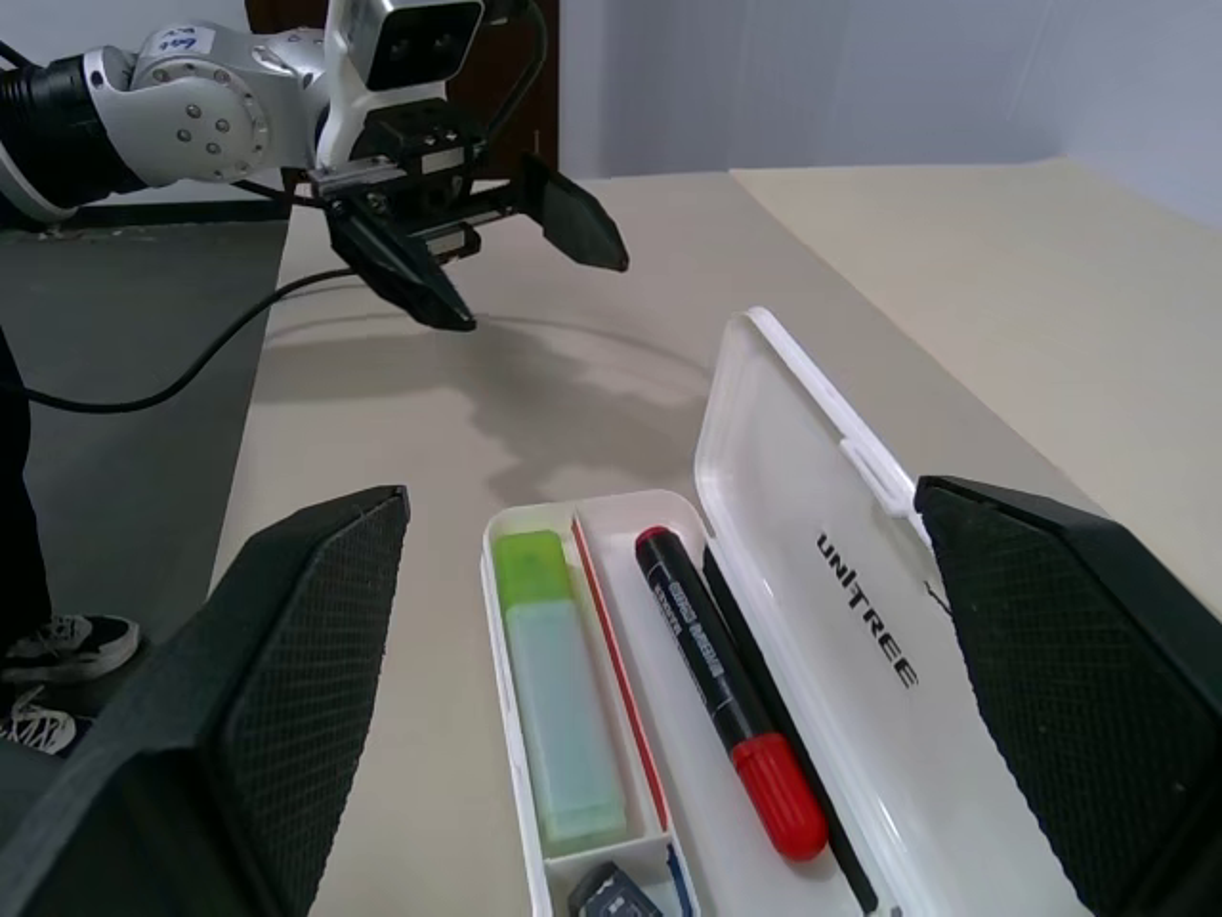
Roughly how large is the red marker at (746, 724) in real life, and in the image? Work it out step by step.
True size ≈ 12.2 cm
Opposite edges: (651, 528), (810, 856)
Size in the image = √((810 - 651)² + (856 - 528)²) = 365 px
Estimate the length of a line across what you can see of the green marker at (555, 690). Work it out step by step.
True size ≈ 2.5 cm
Opposite edges: (517, 698), (594, 684)
Size in the image = √((594 - 517)² + (698 - 684)²) = 78 px
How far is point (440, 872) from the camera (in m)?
0.203
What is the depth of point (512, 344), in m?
0.422
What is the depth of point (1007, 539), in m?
0.082
